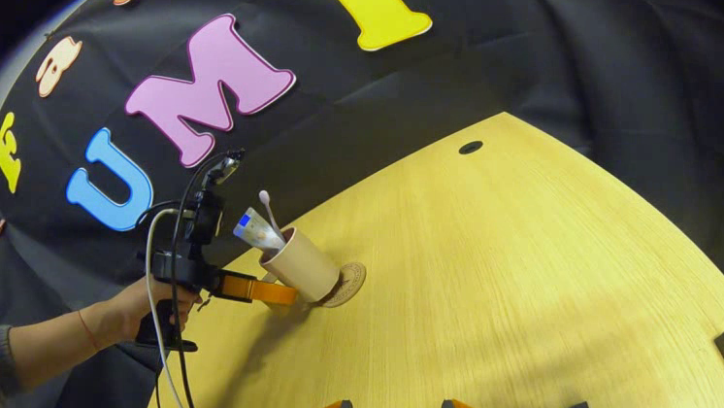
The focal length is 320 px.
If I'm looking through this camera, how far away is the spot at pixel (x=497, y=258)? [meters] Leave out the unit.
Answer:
0.311
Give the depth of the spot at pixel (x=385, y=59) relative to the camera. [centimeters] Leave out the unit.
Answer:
60.8
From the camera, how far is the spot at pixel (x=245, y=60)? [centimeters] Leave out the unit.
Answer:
58.5
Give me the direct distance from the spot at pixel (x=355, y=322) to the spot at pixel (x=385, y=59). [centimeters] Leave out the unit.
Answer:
58.0
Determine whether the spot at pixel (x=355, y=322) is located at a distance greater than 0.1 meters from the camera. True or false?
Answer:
true
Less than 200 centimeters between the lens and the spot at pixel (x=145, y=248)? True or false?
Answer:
true
